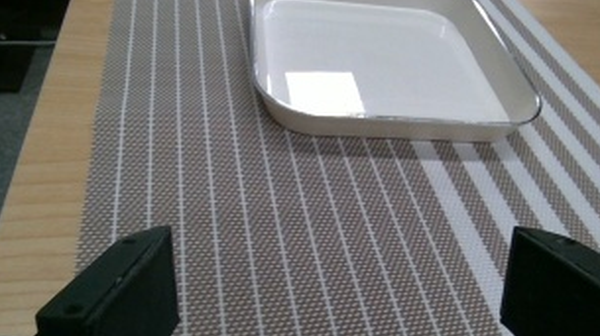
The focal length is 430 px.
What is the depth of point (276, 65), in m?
0.24
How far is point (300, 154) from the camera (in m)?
0.20
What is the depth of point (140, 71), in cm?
22.3
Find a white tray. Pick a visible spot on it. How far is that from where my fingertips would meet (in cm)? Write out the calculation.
Where the fingertips would meet: pixel (341, 250), depth ≈ 11.2 cm
White tray: pixel (398, 128), depth ≈ 21.0 cm
Forward = object depth − fingertip depth = 21.0 − 11.2 = 9.8 cm
Right of the fingertips ≈ 3.7 cm
Down from the fingertips ≈ -5.4 cm
Total distance = √(forward² + right² + down²) = √(9.8² + 3.7² + (-5.4)²) = 11.8 cm
